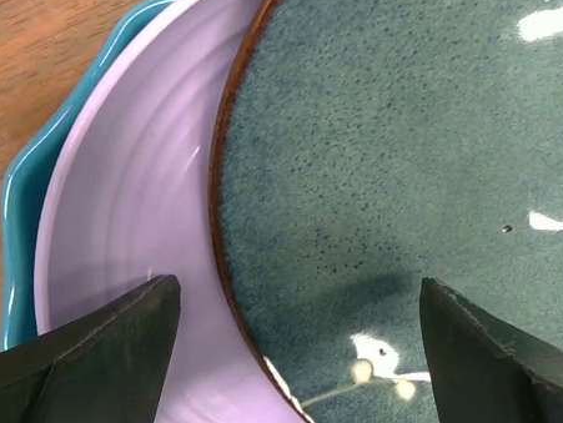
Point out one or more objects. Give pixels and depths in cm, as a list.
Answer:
- dark teal plate (455, 155): 13.8 cm
- teal star-shaped plate (21, 206): 12.6 cm
- lavender plate (131, 243): 14.4 cm

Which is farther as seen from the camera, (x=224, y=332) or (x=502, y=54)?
(x=224, y=332)

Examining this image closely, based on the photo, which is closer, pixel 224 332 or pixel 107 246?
pixel 107 246

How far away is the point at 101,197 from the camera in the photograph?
13.3cm

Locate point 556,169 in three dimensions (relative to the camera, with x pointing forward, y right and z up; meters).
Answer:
(0.139, 0.083, 0.013)

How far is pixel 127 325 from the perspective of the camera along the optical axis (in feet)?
0.367

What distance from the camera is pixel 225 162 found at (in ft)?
0.452

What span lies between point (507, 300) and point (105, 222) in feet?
0.405

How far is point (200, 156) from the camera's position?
0.480ft

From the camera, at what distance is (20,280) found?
5.13 inches

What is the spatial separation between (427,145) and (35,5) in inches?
4.52

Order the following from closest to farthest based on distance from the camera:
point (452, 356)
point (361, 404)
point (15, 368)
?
point (15, 368)
point (452, 356)
point (361, 404)

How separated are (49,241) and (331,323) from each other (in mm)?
83

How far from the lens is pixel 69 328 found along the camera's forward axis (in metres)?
0.103

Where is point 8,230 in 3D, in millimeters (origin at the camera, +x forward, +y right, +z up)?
(127, -68, -5)

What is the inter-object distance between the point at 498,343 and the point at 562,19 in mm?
90

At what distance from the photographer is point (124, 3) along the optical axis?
0.472 ft

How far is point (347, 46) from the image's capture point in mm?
126
